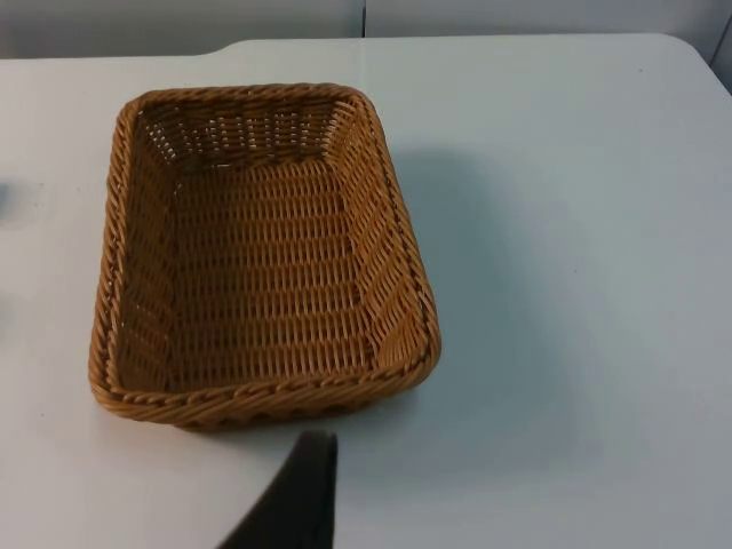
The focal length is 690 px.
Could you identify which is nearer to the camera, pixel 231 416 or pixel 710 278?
pixel 231 416

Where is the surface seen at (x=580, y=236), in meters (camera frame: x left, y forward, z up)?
(-0.171, 0.557, 0.046)

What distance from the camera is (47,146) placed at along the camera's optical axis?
606 millimetres

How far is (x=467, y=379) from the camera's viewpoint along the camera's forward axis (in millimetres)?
462

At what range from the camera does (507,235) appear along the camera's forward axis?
554 millimetres

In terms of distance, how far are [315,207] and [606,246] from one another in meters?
0.23

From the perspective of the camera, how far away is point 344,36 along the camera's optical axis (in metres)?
0.80

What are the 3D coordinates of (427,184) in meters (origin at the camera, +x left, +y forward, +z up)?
(-0.053, 0.592, 0.093)

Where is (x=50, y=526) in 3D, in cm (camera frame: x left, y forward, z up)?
(17.4, 39.0, -12.9)

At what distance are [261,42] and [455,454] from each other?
1.647ft

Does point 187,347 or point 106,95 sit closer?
point 187,347

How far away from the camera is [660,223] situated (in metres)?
0.57

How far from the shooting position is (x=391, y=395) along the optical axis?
40.0 centimetres

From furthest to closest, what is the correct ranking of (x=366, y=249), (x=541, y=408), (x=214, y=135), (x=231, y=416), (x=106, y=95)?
(x=106, y=95), (x=214, y=135), (x=366, y=249), (x=541, y=408), (x=231, y=416)

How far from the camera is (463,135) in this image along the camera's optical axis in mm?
640

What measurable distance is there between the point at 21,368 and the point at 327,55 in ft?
1.43

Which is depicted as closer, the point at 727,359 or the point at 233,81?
the point at 727,359

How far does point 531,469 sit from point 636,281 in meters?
0.19

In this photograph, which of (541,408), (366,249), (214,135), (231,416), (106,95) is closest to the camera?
(231,416)

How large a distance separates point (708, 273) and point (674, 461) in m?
0.17

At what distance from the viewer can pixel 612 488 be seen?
41.5 cm

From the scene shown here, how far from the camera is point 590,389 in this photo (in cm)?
46.1

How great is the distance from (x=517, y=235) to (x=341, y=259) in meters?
0.14
